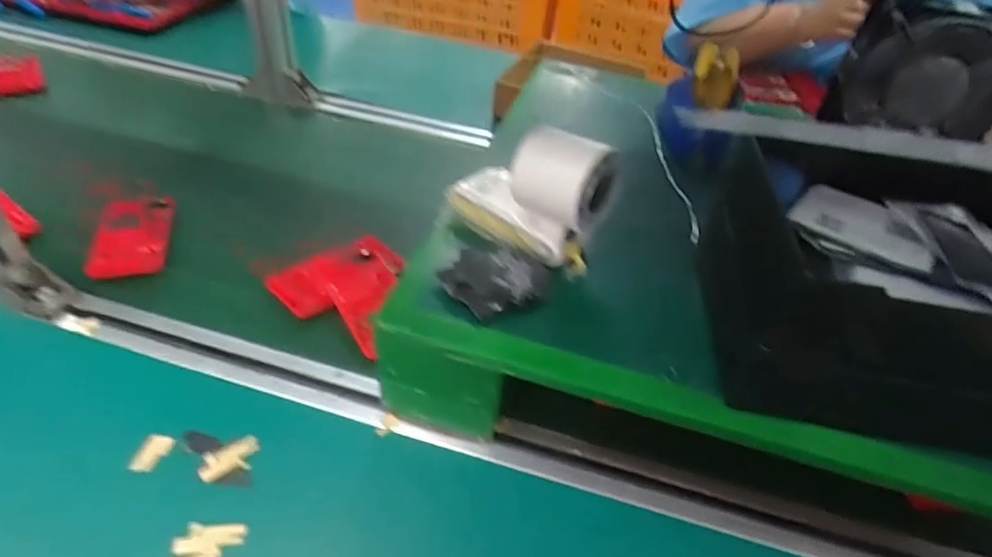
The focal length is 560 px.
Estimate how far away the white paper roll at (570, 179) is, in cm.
38.9
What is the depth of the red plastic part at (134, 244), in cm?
55.3
